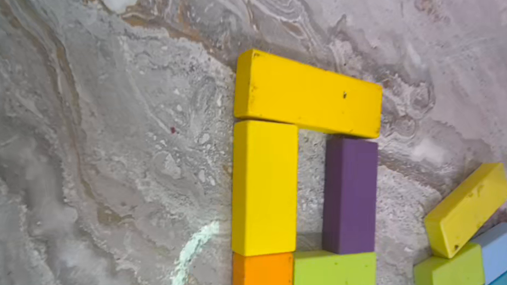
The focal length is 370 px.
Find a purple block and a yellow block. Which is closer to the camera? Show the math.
Purple block: at (349, 187), depth ≈ 16.4 cm
Yellow block: at (288, 91), depth ≈ 14.1 cm
Depths: 14.1 < 16.4
Closer: yellow block
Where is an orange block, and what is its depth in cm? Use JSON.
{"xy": [262, 276], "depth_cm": 14.4}
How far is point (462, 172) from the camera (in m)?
0.23
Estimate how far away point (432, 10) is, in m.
0.20
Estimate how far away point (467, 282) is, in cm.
22.4
